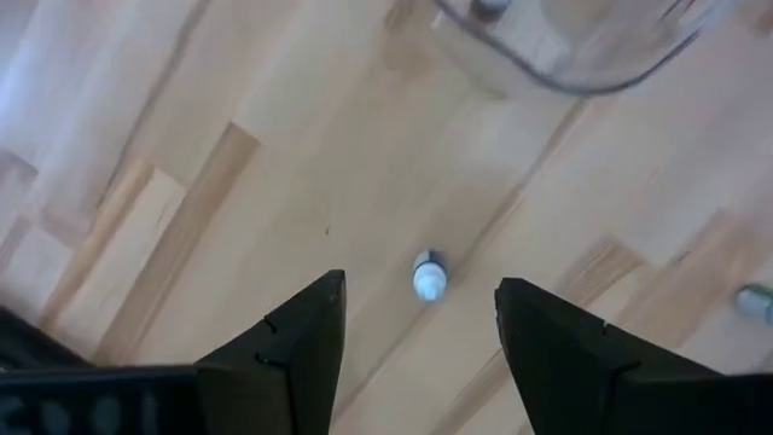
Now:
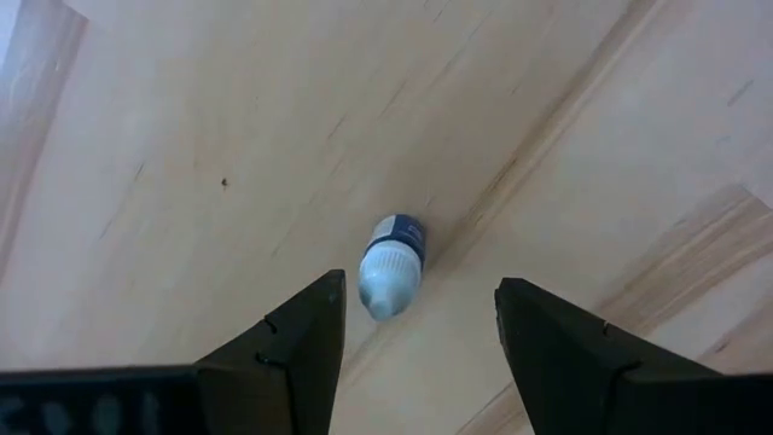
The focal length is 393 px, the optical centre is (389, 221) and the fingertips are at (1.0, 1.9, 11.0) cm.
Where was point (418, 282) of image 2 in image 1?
[445, 284]
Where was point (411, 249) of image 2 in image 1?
[440, 267]
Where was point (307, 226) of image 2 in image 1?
[375, 256]
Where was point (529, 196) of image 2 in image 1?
[503, 239]
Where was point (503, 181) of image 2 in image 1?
[488, 231]
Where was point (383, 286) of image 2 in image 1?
[431, 283]
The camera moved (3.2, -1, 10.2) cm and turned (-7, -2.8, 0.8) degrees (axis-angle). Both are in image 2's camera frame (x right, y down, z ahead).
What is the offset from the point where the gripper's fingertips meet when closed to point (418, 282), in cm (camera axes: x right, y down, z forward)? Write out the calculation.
Match in image 1: (445, 284)
Lens distortion: small
Corrected for the turn = (445, 284) rotated by (7, 2.8, -0.8) degrees = (465, 235)
Parallax in x = 465 − 418 = 47 px
Pixels from centre = 465 − 389 = 76 px
Depth = (focal length × move right − pixels from centre × move ahead) / parallax = (393 × 3.2 − 76 × 10.2) / 47 = (1257.6 − 775.2) / 47 = 482.4 / 47 = 10.3 cm
Right of the camera = (x − centre x) × depth / focal length = (418 − 389) × 10.3 / 393 = 0.8 cm
Down from the camera = (y − centre y) × depth / focal length = (282 − 221) × 10.3 / 393 = 1.6 cm
From the fingertips = (right, down, depth) − fingertips = (0.8, 1.6, 10.3) − (1.0, 1.9, 11.0) = (-0.2, -0.3, -0.7) cm
Between the fingers? yes
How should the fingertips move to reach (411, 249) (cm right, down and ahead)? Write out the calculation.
Match in image 1: (440, 267)
Lens distortion: small
Corrected for the turn = (440, 267) rotated by (7, 2.8, -0.8) degrees = (460, 218)
Parallax in x = 460 − 411 = 49 px
Pixels from centre = 460 − 389 = 71 px
Depth = (focal length × move right − pixels from centre × move ahead) / parallax = (393 × 3.2 − 71 × 10.2) / 49 = (1257.6 − 724.2) / 49 = 533.4 / 49 = 10.9 cm
Right of the camera = (x − centre x) × depth / focal length = (411 − 389) × 10.9 / 393 = 0.6 cm
Down from the camera = (y − centre y) × depth / focal length = (249 − 221) × 10.9 / 393 = 0.8 cm
From the fingertips = (right, down, depth) − fingertips = (0.6, 0.8, 10.9) − (1.0, 1.9, 11.0) = (-0.4, -1.1, -0.1) cm
Between the fingers? maybe
